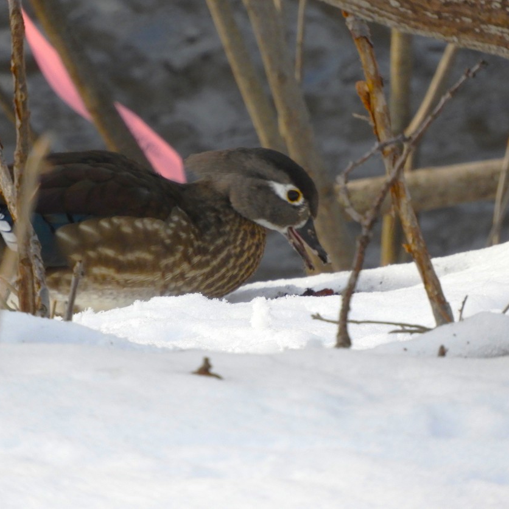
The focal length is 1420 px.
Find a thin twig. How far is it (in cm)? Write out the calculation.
Position in the image: (389, 159)
Edge pixels: (352, 15), (437, 324)
Size in pixels = √((437 − 352)² + (324 − 15)²) = 320 px
Physical size ≈ 20.9 cm
Distance = focal length × physical size ÷ size in pixels = 1420 × 20.9 ÷ 320 = 92.7 cm
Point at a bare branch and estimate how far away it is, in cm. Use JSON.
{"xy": [241, 61], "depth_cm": 153.5}
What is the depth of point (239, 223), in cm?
138.3
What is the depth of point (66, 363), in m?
0.82
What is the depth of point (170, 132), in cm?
195.2
